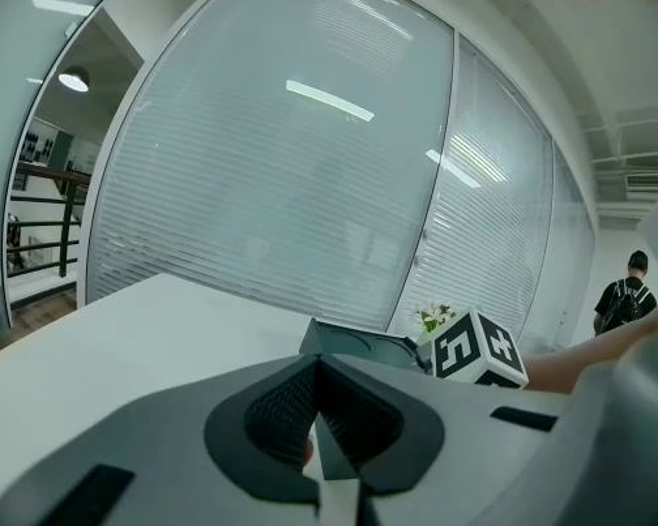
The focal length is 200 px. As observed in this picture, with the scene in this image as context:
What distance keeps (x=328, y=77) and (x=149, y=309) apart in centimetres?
83.0

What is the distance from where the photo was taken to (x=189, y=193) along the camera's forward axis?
1.585ft

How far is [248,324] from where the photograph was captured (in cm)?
43.6

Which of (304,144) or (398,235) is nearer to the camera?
(304,144)

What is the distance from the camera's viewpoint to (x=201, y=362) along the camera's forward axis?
262 mm

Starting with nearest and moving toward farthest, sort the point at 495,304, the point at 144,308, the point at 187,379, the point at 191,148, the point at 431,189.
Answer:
1. the point at 187,379
2. the point at 144,308
3. the point at 191,148
4. the point at 431,189
5. the point at 495,304

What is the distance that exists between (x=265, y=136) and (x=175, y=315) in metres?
0.532

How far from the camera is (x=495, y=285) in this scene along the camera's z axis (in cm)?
82.8

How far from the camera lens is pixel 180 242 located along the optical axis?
0.499 metres

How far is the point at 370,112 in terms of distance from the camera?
22.01 inches

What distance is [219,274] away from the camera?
0.542 metres

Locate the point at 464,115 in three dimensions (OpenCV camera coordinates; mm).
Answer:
(603, -648, 645)

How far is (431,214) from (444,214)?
0.072 metres

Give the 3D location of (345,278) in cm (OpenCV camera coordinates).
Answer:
(5.3, 5.1, 63.4)

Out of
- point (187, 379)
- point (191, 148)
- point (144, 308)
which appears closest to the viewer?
point (187, 379)

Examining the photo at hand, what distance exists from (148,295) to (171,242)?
20.5cm

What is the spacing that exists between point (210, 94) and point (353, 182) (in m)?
0.541

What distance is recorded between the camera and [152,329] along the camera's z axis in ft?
0.877

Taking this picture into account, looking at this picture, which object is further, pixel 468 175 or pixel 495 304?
pixel 495 304

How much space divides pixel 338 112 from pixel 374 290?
0.604 metres

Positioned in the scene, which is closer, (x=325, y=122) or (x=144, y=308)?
(x=144, y=308)

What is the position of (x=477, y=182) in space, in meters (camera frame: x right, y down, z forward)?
(0.647, -0.348, 0.705)

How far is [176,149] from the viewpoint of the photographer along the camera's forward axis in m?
0.448
